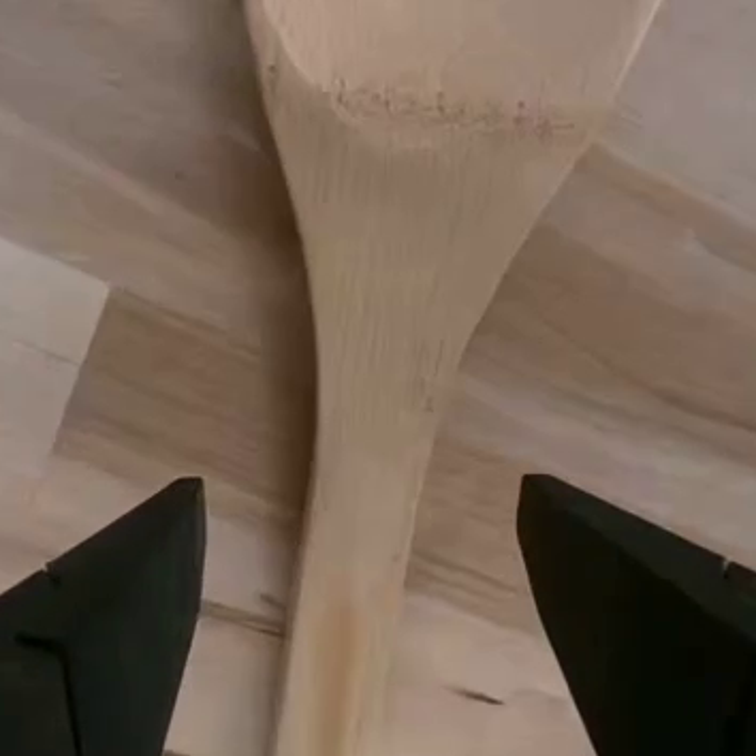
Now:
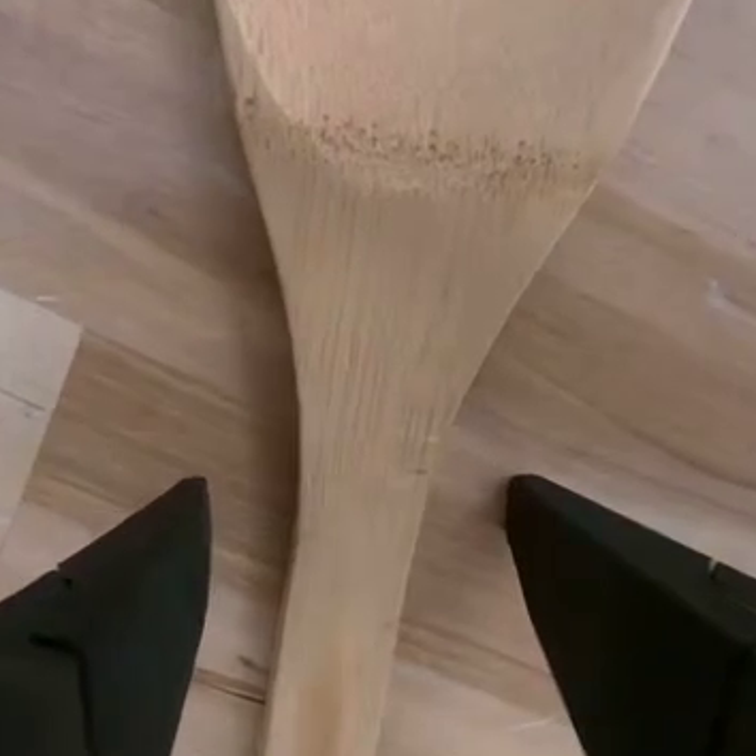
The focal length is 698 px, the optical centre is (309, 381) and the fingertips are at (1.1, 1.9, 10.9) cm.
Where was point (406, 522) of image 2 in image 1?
[414, 463]
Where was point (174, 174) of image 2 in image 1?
[195, 136]
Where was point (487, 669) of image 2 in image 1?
[484, 595]
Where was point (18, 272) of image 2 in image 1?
[47, 233]
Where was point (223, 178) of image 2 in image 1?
[239, 138]
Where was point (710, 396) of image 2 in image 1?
[687, 336]
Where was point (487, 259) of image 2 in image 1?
[490, 213]
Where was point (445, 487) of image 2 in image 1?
[450, 431]
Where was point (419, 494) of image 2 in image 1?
[426, 436]
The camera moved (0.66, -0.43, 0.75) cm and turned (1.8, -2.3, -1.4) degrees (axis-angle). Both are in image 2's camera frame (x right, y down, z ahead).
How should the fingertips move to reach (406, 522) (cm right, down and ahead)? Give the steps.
Same point in image 1: (414, 463)
Lens distortion: small
Corrected for the turn = (414, 463) rotated by (-1.8, 2.3, 1.4) degrees = (441, 489)
Disparity in x = 441 - 406 = 35 px
Pixels from centre = 441 - 309 = 132 px
Depth = (focal length * move right - pixels from centre * move ahead) / disparity = (698 * 0.66 - 132 * 0.75) / 35 = (460.68 - 99) / 35 = 361.68 / 35 = 10.3 cm
Right of the camera = (x - centre x) * depth / focal length = (406 - 309) * 10.3 / 698 = 1.4 cm
Down from the camera = (y - centre y) * depth / focal length = (522 - 381) * 10.3 / 698 = 2.1 cm
Offset = (right, down, depth) - fingertips = (1.4, 2.1, 10.3) - (1.1, 1.9, 10.9) = (0.3, 0.2, -0.6) cm
If I closed now, would that point be between the fingertips? yes
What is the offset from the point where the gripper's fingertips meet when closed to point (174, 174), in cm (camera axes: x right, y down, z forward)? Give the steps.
Same point in image 1: (195, 136)
Lens distortion: small
Corrected for the turn = (195, 136) rotated by (-1.8, 2.3, 1.4) degrees = (230, 159)
Disparity in x = 230 - 174 = 56 px
Pixels from centre = 230 - 309 = -79 px
Depth = (focal length * move right - pixels from centre * move ahead) / disparity = (698 * 0.66 - (-79) * 0.75) / 56 = (460.68 - (-59.25)) / 56 = 519.93 / 56 = 9.3 cm
Right of the camera = (x - centre x) * depth / focal length = (174 - 309) * 9.3 / 698 = -1.8 cm
Down from the camera = (y - centre y) * depth / focal length = (174 - 381) * 9.3 / 698 = -2.8 cm
Offset = (right, down, depth) - fingertips = (-1.8, -2.8, 9.3) - (1.1, 1.9, 10.9) = (-2.9, -4.7, -1.6) cm
If I closed now, would that point be between the fingertips? no
